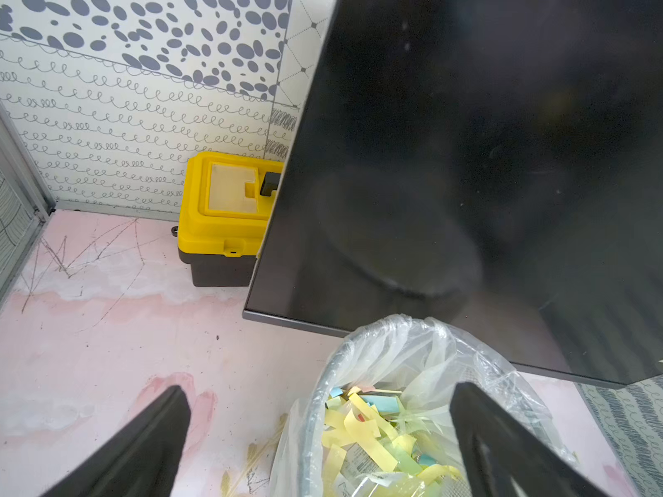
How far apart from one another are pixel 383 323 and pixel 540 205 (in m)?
0.151

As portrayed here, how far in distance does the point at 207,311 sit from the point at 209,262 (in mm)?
115

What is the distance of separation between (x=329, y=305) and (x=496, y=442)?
0.224 meters

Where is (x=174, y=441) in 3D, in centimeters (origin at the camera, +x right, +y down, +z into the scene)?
(-5.0, 5.7, 8.7)

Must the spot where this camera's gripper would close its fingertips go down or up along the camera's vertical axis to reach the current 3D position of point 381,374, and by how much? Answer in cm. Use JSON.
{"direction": "down", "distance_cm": 8.9}

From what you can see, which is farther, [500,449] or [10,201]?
[10,201]

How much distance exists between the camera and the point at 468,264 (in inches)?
9.77

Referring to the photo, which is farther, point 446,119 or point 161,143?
point 161,143

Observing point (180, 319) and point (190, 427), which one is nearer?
point (190, 427)

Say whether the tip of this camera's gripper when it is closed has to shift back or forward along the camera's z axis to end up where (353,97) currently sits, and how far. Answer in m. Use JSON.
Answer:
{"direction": "forward", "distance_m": 0.051}

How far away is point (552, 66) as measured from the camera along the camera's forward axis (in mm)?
140

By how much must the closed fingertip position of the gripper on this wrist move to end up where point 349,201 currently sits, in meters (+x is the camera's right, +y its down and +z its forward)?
(0.016, -0.080, 0.100)

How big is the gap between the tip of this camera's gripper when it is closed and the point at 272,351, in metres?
0.419

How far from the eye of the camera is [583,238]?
227mm

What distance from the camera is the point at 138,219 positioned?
537 millimetres

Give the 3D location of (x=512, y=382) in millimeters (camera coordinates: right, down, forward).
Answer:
(174, 121, 279)

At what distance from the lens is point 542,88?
5.79 inches

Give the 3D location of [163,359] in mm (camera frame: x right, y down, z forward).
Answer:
(-260, 160, 424)

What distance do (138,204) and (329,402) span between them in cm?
52.1

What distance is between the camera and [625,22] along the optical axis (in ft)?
0.421

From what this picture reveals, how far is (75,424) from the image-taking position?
35.1 cm

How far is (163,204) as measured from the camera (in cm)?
57.4

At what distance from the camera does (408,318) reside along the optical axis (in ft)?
0.914

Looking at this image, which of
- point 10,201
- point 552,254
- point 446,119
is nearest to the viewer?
point 446,119

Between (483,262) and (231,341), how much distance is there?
0.401m

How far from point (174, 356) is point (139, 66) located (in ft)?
1.326

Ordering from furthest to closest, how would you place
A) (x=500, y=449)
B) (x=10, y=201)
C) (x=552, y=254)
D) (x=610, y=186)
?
(x=10, y=201), (x=552, y=254), (x=610, y=186), (x=500, y=449)
